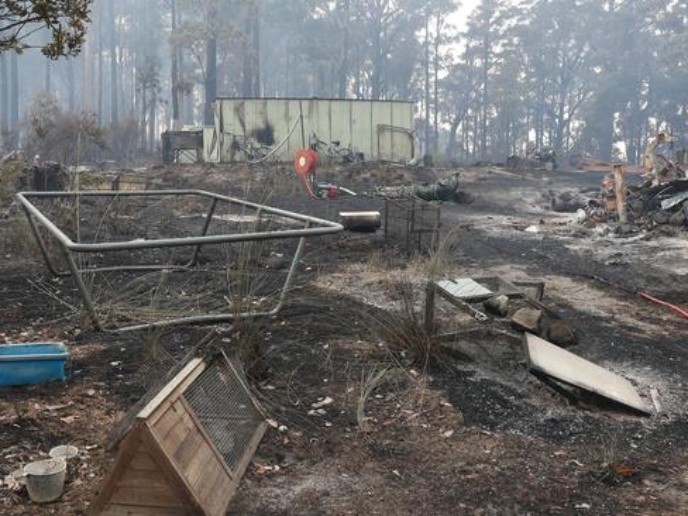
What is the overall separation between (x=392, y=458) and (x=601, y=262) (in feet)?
22.8

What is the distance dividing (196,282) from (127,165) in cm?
2690

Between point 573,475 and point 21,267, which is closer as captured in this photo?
point 573,475

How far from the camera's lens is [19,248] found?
8.05m

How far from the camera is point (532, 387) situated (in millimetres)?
4267

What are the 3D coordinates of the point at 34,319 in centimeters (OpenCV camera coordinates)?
(-253, 50, 531)

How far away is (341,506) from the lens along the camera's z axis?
285 cm

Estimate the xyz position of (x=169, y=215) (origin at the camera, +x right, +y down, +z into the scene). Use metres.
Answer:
(-3.33, -0.82, 12.60)

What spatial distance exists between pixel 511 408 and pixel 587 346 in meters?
1.70

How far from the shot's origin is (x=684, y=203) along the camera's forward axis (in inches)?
460

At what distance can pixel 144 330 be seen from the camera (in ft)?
15.5

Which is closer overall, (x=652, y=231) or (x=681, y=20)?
(x=652, y=231)

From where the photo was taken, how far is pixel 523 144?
216 feet

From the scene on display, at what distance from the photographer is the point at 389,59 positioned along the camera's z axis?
58.2 metres

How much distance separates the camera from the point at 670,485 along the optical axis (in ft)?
10.4

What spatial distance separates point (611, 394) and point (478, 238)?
24.9ft

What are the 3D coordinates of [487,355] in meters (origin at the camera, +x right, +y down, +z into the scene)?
(0.97, 0.67, 4.65)

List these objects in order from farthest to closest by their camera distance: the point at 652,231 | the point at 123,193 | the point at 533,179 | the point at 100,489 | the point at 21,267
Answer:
the point at 533,179, the point at 652,231, the point at 21,267, the point at 123,193, the point at 100,489

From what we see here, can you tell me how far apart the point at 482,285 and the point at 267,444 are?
124 inches

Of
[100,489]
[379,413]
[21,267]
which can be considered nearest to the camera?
[100,489]

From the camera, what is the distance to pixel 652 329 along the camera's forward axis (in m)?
5.99

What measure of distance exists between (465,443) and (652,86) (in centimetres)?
5171

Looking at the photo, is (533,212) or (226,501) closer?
(226,501)
